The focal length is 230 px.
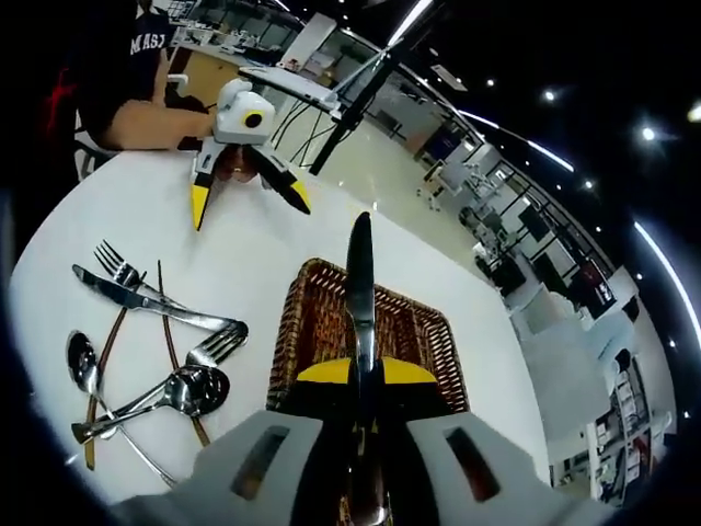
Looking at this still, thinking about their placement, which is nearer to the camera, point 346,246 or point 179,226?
point 179,226

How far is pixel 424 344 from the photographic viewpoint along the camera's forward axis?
1.131ft

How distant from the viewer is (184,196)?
25.2 centimetres

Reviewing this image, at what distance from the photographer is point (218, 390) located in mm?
149

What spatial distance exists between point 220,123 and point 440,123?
5769mm

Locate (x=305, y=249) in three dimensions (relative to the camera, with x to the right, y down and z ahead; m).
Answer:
(-0.088, -0.009, 0.344)

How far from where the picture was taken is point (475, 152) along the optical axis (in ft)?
15.56

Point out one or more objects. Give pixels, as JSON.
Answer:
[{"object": "knife", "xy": [360, 288]}, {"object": "wicker tray", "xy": [423, 332]}]

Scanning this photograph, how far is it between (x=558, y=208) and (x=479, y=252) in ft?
7.37

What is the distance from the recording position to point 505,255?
3.85m

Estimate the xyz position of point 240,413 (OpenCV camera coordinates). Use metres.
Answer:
(-0.113, 0.146, 0.154)

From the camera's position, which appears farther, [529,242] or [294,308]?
[529,242]

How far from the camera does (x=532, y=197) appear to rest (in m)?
4.12

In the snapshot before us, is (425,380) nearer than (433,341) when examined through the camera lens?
Yes

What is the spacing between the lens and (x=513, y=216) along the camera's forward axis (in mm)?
4342

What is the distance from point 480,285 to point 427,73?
5764 millimetres

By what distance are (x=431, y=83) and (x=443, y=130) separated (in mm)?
1274

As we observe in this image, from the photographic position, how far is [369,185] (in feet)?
9.89
